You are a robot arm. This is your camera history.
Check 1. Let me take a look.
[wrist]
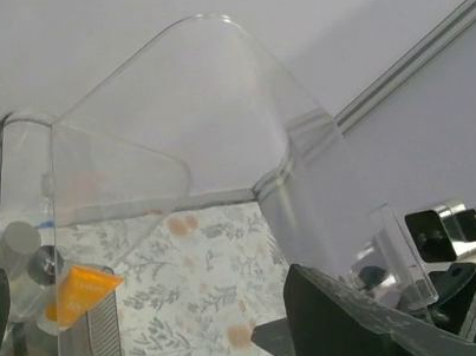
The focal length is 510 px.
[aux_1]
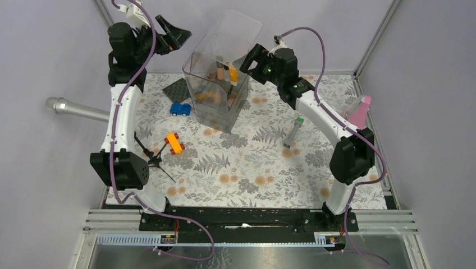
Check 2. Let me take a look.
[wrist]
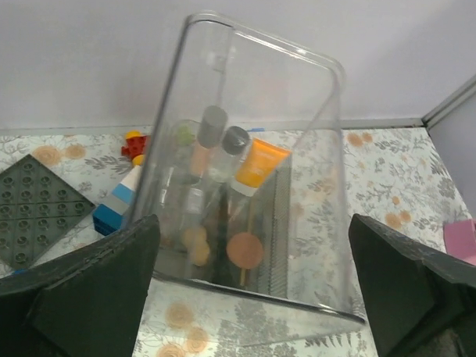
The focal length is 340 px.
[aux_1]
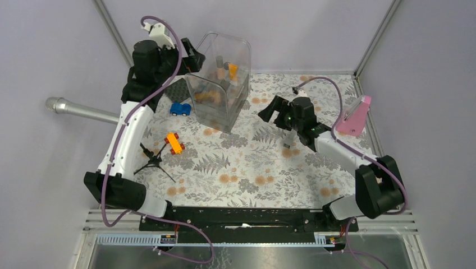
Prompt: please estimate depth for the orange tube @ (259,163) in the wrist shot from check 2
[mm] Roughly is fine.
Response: Roughly 407 mm.

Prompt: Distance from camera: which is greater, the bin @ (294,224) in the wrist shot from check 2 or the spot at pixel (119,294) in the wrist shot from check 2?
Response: I think the bin @ (294,224) in the wrist shot from check 2.

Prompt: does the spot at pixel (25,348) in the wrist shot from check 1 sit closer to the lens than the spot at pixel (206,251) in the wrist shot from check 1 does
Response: yes

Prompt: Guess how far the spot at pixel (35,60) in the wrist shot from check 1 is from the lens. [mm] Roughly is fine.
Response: The depth is 450 mm.

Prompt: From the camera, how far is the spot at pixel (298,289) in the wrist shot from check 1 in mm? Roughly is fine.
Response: Estimated at 137 mm.

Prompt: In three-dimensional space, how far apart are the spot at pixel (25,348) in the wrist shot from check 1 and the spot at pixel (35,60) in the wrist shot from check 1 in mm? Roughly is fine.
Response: Somewhere around 279 mm.

